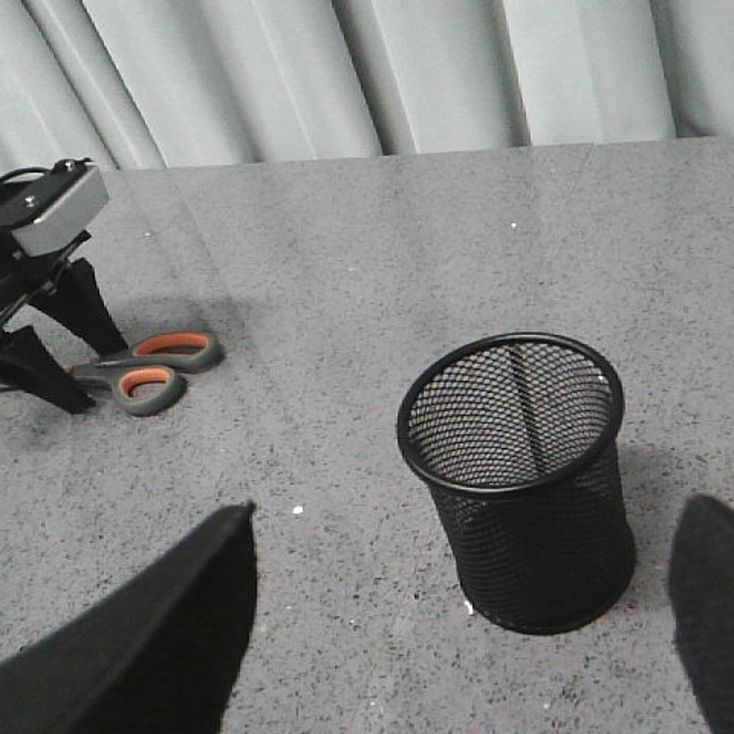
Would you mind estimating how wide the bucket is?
roughly 0.08 m
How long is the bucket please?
Around 0.13 m long.
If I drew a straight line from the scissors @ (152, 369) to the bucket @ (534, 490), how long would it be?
0.35 m
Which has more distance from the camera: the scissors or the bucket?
The scissors are further.
